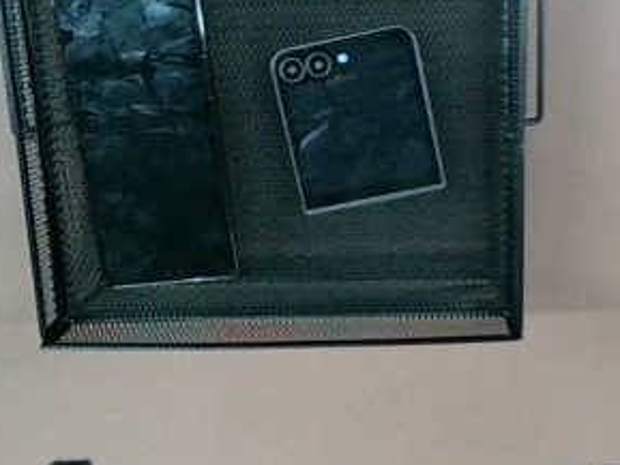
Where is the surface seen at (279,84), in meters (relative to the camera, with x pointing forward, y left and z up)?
(0.427, 0.015, 0.076)

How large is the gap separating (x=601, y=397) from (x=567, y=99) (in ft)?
0.70

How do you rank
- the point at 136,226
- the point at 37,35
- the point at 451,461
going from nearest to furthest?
the point at 37,35
the point at 136,226
the point at 451,461

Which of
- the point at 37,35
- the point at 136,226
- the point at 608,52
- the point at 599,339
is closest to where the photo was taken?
the point at 37,35

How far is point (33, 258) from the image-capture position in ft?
1.45

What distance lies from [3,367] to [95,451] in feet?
0.29

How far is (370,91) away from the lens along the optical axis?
419 millimetres

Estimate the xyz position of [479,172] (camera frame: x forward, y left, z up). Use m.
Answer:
(0.534, -0.111, 0.039)

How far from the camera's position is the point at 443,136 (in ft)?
1.74

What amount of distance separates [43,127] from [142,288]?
0.342 ft

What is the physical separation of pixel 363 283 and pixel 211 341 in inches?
5.16

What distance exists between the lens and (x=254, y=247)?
56.5 cm

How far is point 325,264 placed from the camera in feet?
1.84

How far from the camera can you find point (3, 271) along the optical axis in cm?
60.3

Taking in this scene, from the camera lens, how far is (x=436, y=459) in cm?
60.0

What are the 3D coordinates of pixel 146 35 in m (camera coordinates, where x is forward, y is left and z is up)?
(0.430, 0.082, 0.101)

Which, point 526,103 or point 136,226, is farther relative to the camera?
point 136,226

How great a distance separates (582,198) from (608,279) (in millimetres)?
60

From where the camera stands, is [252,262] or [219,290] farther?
[252,262]

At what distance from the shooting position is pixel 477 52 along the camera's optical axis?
51.5cm

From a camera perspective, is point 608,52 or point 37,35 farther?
point 608,52

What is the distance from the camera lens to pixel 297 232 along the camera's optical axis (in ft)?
1.83

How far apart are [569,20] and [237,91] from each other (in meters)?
0.22
